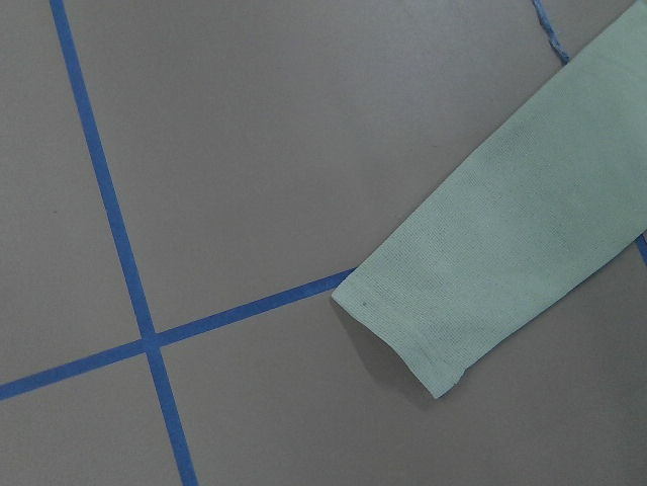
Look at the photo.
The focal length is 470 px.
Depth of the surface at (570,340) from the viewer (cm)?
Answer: around 37.1 cm
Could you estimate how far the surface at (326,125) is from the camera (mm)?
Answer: around 380 mm
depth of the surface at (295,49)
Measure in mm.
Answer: around 388 mm
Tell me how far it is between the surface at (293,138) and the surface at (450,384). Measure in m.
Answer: around 0.222 m
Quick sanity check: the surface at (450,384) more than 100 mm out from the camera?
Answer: yep
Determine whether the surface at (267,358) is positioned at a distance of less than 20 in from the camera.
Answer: yep
